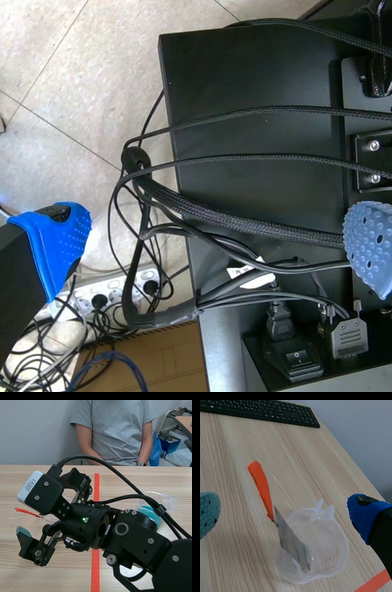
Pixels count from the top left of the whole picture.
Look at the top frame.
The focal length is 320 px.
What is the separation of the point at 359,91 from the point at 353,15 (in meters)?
0.068

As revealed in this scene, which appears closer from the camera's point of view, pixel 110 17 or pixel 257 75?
pixel 257 75

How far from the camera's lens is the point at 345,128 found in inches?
11.74

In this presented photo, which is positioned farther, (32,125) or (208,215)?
(32,125)

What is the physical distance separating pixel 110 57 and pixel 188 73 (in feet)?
1.830

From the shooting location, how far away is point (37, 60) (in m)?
0.732

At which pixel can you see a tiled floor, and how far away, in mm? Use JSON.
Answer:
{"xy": [33, 74], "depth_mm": 736}

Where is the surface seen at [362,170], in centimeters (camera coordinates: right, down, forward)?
(10.0, -1.5, 19.3)

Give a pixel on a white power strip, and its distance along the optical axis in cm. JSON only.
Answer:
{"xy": [115, 286], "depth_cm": 78.6}

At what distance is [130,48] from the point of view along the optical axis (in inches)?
29.75

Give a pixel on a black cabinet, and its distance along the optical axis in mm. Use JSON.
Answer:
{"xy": [256, 99], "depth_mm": 290}

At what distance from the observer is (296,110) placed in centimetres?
20.9

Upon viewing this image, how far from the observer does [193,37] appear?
0.274 m

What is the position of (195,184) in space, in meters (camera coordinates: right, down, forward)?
(0.000, -0.011, 0.292)

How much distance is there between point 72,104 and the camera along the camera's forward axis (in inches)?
29.73

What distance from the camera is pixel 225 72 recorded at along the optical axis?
0.927 feet

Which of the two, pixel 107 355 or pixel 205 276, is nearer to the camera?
pixel 205 276

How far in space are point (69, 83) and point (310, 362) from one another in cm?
74.2

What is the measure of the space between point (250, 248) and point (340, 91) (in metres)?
0.165

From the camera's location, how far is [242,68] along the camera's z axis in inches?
11.19
